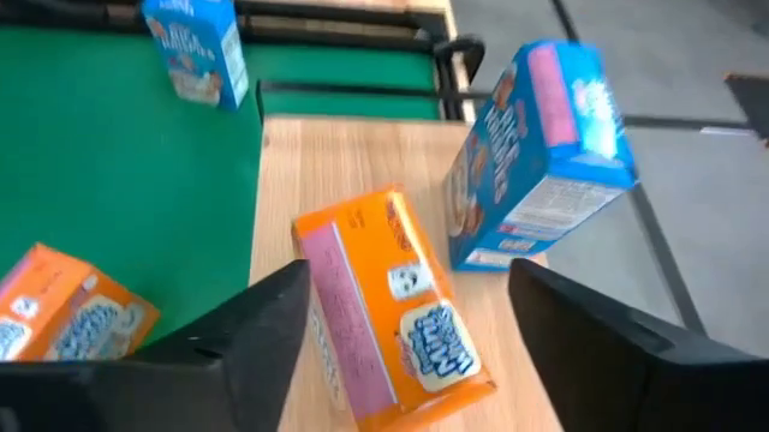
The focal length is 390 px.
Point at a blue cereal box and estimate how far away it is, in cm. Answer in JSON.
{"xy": [543, 167], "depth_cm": 15.4}
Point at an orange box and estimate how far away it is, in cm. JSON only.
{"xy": [73, 317], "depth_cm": 25.2}
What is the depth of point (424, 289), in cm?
11.5
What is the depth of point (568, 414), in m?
0.080
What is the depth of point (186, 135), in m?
0.440
